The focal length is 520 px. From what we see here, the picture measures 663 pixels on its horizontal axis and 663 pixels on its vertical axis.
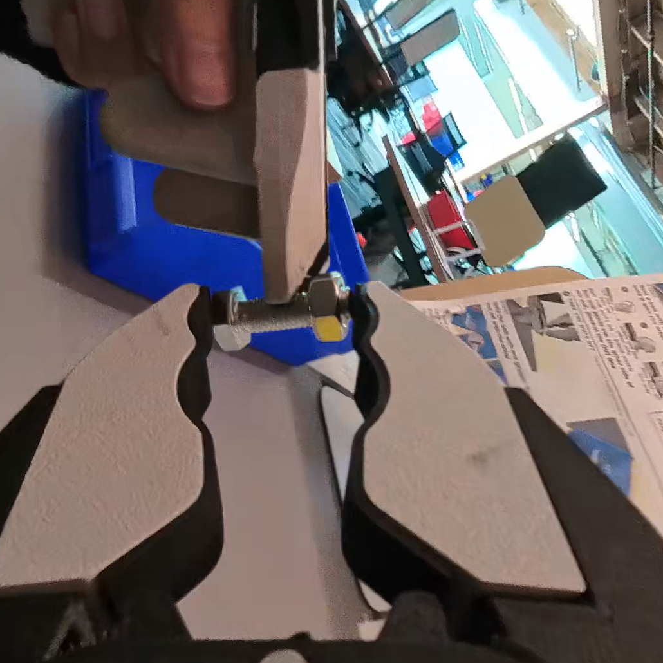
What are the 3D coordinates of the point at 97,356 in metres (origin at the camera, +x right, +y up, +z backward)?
(-0.046, -0.005, -0.096)

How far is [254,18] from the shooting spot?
0.426ft

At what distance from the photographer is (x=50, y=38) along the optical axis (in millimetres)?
160

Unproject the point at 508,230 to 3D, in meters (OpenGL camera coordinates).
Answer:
(0.643, 0.382, -2.011)

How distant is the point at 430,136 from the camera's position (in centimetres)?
474.1

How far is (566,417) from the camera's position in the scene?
48.0 centimetres

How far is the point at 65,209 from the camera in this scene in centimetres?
32.8

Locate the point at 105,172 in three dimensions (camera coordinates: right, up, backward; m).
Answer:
(-0.147, 0.102, -0.317)

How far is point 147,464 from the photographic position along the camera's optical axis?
0.076 metres

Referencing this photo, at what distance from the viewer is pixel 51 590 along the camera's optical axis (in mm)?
59

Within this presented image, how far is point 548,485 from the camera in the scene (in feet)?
0.258

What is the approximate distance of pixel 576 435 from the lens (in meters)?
0.473
